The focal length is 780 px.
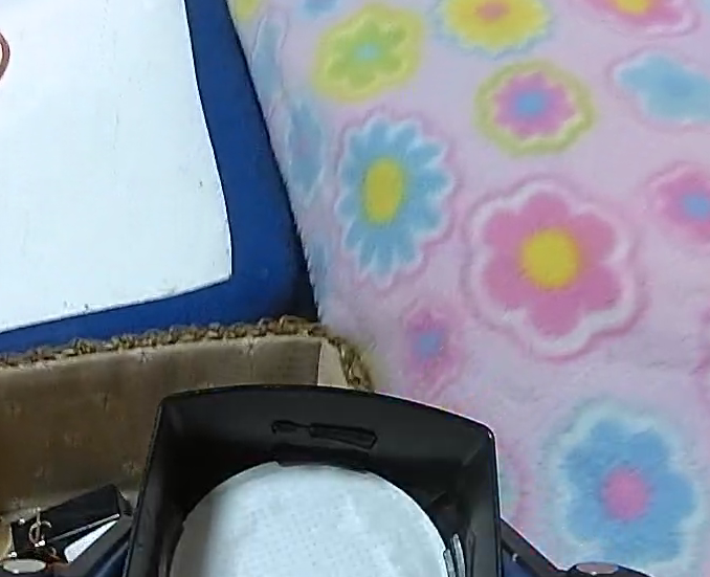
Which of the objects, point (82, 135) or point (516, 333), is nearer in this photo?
point (516, 333)

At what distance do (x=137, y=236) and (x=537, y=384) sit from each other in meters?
0.240

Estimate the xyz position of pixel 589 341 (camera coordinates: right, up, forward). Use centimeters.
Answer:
(7.4, -1.6, 23.9)

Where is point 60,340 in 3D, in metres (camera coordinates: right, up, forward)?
(-0.139, -0.023, 0.350)

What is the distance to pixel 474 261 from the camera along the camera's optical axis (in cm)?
27.2

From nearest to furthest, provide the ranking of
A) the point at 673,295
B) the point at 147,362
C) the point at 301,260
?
the point at 673,295
the point at 147,362
the point at 301,260

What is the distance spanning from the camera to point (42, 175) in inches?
17.25

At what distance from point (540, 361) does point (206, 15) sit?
0.394 metres

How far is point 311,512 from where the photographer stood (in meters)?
0.126

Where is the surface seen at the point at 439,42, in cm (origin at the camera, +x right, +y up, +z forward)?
(4.0, 11.4, 35.0)

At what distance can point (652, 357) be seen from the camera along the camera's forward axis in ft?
0.747

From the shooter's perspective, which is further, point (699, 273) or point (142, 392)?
point (142, 392)

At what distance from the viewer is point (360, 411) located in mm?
132

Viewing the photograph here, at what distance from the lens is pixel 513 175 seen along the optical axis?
0.939ft

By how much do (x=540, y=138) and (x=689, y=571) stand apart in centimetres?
17.0

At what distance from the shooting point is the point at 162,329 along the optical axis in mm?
349

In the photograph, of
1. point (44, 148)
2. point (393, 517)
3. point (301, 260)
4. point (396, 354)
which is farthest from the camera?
point (44, 148)

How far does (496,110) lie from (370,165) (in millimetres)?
57

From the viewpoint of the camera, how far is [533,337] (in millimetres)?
248

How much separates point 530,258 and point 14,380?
22.0 cm

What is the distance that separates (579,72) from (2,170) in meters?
0.338

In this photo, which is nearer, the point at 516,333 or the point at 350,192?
the point at 516,333

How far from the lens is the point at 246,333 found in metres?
0.316
